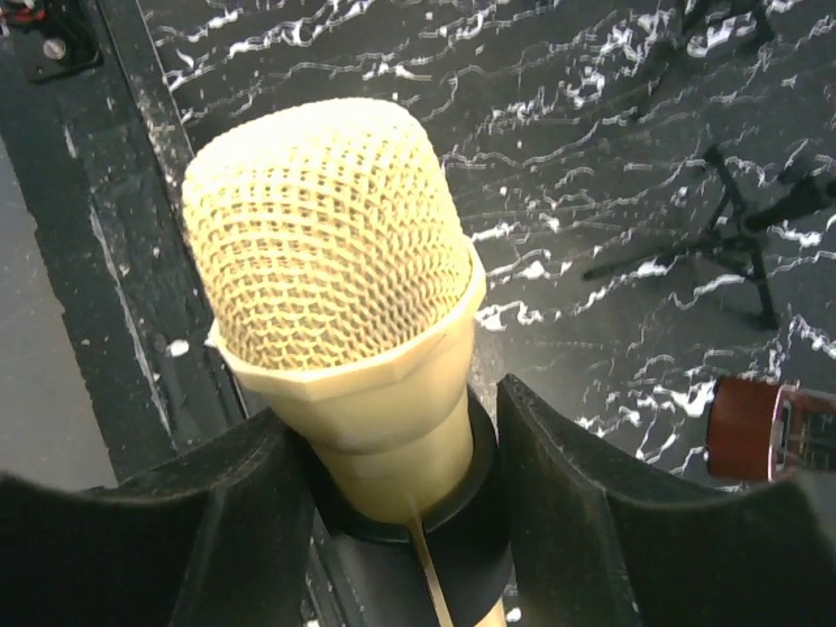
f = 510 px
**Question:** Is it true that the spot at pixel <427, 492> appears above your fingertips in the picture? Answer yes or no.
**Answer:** No

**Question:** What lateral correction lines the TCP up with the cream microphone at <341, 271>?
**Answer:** 1.1 cm to the left

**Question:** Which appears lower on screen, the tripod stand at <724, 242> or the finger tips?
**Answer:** The finger tips

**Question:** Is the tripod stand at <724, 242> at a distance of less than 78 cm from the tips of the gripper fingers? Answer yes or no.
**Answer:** Yes

